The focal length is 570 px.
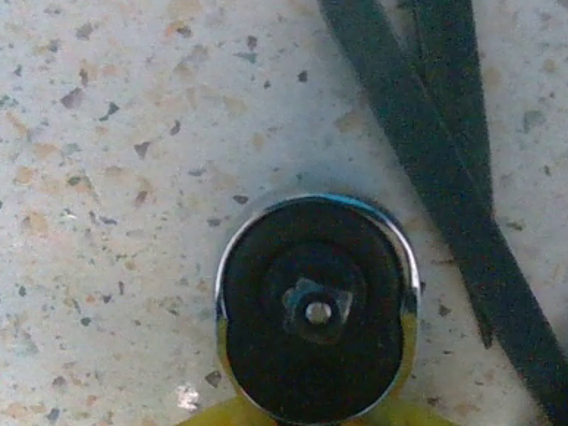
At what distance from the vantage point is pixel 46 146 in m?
0.088

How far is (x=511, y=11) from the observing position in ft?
0.241

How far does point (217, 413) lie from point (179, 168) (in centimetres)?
3.6

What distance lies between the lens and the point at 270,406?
0.077 m

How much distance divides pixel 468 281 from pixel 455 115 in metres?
0.024

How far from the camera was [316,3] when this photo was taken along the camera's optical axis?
0.252ft

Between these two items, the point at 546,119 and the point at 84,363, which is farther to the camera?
the point at 84,363

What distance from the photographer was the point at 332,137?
0.081 m

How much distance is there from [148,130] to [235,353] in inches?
1.36

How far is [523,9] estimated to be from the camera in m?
0.073

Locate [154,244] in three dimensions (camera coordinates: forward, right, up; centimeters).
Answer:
(8.9, -2.0, -0.5)

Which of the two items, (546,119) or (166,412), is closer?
(546,119)

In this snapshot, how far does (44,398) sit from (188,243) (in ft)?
0.131

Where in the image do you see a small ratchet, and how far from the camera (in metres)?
(311, 307), 0.075 metres

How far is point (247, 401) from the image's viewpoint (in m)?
0.079

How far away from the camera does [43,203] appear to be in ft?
0.295

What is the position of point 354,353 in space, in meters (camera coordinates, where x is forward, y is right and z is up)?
(0.076, 0.009, -0.019)
